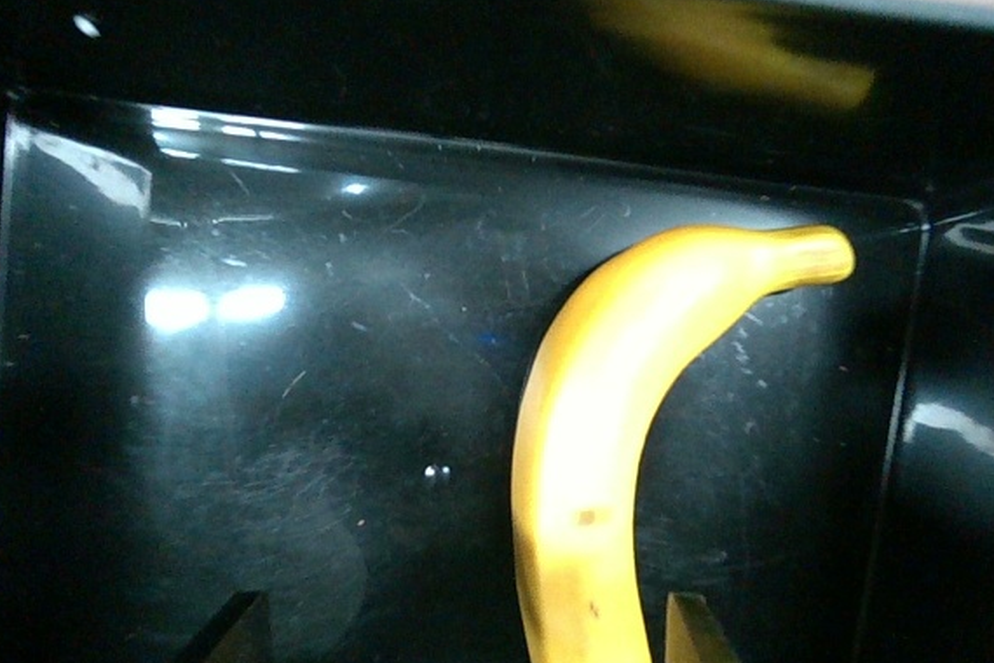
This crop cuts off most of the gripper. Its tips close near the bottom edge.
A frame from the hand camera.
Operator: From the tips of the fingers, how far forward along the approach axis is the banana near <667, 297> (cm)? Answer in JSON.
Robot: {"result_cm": 2.9}
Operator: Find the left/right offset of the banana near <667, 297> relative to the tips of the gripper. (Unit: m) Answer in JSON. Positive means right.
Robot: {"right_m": 0.053}
